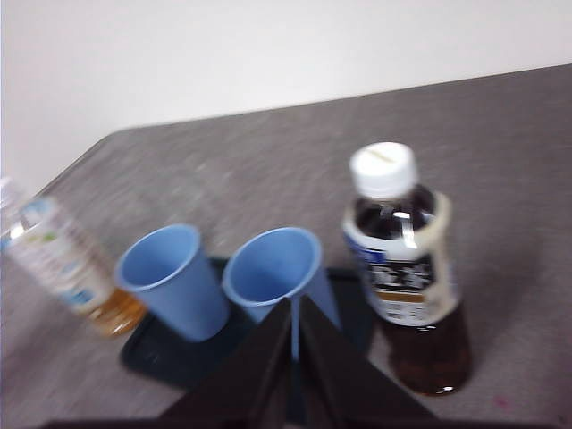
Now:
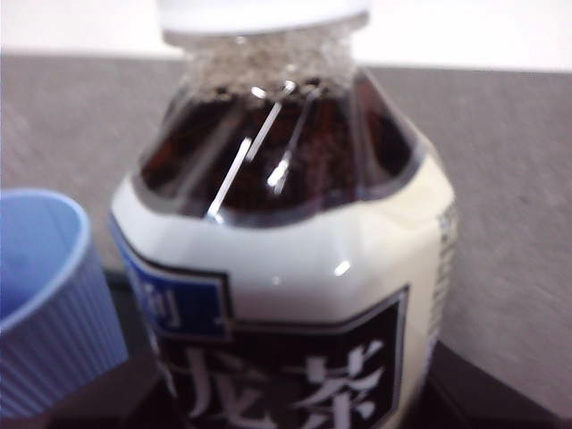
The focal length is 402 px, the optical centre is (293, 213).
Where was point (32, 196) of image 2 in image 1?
[287, 227]
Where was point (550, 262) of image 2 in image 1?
out of view
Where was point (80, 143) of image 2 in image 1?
[270, 179]
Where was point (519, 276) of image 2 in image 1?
out of view
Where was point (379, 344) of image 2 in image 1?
on the gripper
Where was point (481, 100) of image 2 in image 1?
out of view
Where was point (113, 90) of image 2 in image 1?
[280, 134]
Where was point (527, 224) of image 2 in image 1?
out of view
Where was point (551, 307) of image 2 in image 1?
out of view
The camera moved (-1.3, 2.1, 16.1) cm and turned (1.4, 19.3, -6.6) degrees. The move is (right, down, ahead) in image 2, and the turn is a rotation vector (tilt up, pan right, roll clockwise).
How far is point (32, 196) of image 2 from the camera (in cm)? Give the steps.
In image 1: (287, 227)
Lens distortion: small
With the camera's turn undone = (287, 227) rotated by (-1.4, -19.3, 6.6) degrees = (143, 229)
Disparity in x = 143 - 32 = 111 px
Pixels from centre = 143 - 293 = -150 px
Depth = (focal length * move right - pixels from centre * move ahead) / disparity = (402 * (-1.3) - (-150) * 16.1) / 111 = (-522.6 - (-2415)) / 111 = 1892.4 / 111 = 17.0 cm
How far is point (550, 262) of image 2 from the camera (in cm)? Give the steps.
In image 1: out of view, so can't triangulate
Estimated depth ≈ 28.4 cm
